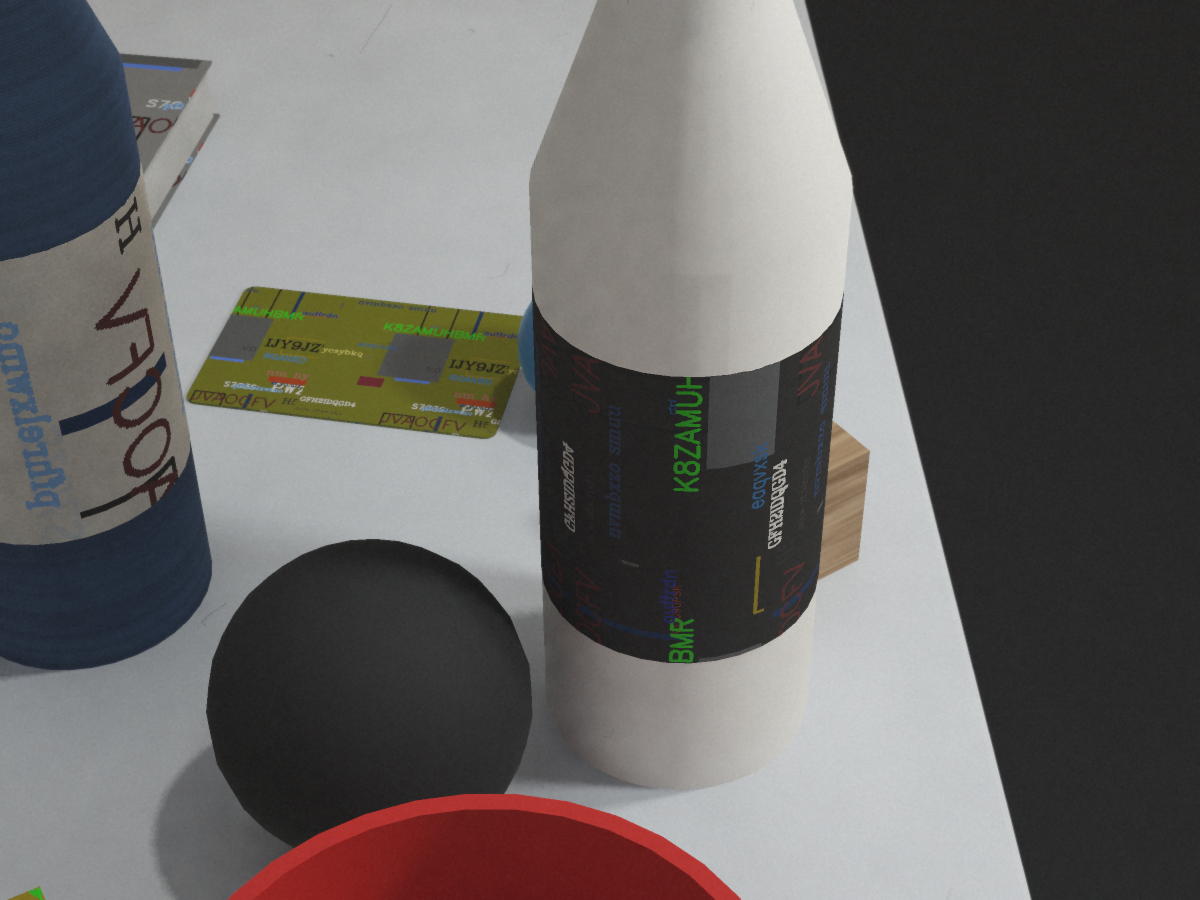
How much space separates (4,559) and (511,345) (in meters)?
0.166

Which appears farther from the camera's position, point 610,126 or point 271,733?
point 271,733

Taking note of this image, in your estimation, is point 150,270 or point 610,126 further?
point 150,270

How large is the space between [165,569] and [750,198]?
18.7 cm

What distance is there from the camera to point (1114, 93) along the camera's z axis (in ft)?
6.926

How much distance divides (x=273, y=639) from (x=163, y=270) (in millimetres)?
228

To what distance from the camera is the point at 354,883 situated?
306 mm

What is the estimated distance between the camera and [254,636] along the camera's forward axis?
1.298ft

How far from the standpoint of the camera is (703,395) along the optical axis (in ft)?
1.213

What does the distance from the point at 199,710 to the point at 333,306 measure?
0.154 metres

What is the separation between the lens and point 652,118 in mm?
344

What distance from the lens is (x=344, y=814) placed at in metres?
0.389

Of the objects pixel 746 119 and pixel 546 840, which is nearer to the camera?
pixel 546 840

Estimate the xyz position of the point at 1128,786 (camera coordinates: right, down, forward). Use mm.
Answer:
(367, 233, 1400)

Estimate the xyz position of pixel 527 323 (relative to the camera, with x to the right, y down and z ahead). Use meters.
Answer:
(-0.019, -0.033, 0.522)

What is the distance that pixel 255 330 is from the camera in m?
0.568

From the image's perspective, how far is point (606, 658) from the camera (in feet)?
1.383

